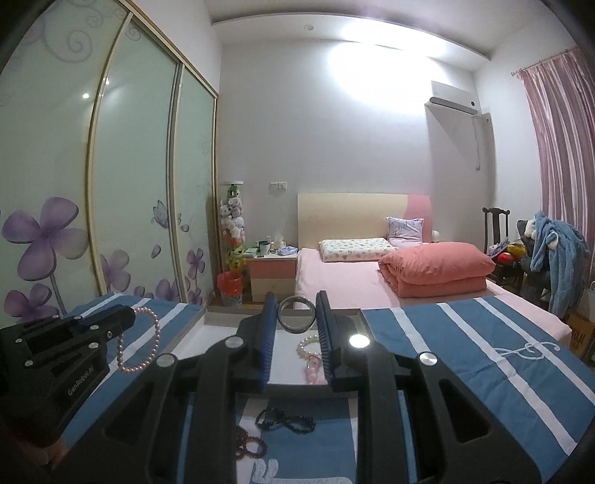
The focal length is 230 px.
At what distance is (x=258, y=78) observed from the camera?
2.078 meters

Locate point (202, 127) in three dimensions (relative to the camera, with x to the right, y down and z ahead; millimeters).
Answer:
(-911, -1116, 1887)

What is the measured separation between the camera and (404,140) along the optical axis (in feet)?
7.030

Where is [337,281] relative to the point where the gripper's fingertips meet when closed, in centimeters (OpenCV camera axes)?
(26.4, 21.7, 133.9)

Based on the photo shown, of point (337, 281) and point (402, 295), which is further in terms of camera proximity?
point (337, 281)

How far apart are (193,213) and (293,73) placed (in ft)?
6.159

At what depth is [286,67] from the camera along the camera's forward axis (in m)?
2.043

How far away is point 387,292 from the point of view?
4.103 feet

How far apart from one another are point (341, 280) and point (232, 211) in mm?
1256

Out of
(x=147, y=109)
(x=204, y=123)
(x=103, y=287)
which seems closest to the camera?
(x=103, y=287)

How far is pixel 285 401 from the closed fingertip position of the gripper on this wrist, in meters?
0.198

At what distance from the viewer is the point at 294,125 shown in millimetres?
2170

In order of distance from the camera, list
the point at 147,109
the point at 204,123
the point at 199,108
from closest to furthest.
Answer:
the point at 147,109, the point at 199,108, the point at 204,123

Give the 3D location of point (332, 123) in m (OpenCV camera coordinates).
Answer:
(0.375, -1.257, 2.150)

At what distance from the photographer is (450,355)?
0.925ft

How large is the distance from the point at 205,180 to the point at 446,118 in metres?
2.896

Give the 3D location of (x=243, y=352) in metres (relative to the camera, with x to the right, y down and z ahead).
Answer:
(-0.019, 0.039, 0.073)

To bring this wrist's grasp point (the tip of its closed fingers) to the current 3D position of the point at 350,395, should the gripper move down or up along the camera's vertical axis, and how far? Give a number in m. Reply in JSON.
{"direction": "down", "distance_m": 0.155}

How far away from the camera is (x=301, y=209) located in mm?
2251

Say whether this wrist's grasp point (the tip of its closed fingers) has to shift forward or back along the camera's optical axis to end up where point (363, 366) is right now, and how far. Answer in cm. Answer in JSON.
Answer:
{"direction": "back", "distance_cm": 6.3}

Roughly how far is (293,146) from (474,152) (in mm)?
2331

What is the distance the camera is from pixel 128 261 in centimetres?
102.8

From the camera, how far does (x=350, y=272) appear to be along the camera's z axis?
161.0 centimetres

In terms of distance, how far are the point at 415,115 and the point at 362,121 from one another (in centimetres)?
68.9

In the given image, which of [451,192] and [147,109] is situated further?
[451,192]

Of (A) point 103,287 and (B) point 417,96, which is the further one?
(B) point 417,96

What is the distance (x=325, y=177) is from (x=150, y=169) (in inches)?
64.45
